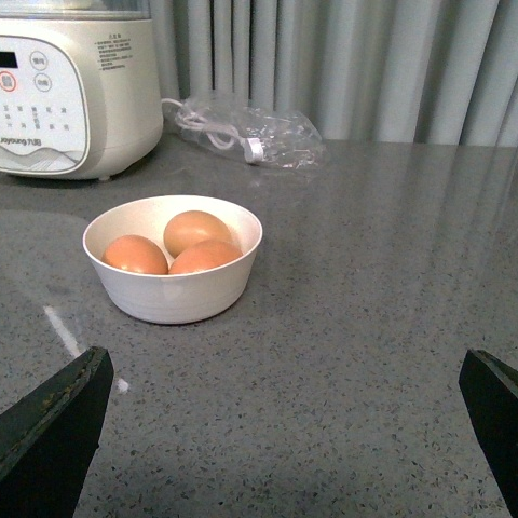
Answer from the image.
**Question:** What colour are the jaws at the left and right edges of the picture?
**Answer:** Black

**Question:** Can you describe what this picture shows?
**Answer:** A white bowl holding three brown eggs sits on a dark speckled surface, with a white appliance and a clear plastic bag behind it and gripper jaws at the edges.

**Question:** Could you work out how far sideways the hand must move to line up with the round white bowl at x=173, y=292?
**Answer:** left by 5.0 cm

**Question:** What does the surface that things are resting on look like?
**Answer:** It is a dark grey, speckled, flat surface.

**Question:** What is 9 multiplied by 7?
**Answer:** 63

